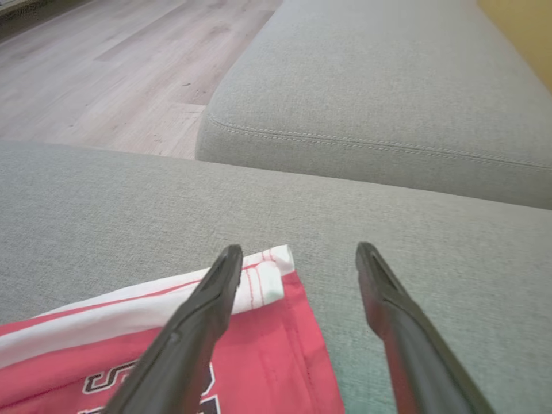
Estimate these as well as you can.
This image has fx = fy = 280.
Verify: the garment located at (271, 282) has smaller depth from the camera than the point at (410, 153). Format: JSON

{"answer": true}

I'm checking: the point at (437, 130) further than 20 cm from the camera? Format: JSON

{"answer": true}

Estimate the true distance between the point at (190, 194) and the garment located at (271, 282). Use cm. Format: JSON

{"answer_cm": 13.1}

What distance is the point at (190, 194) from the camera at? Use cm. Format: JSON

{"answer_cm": 24.4}

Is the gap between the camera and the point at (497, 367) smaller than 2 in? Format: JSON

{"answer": false}

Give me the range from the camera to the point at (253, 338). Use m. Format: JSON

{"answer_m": 0.141}

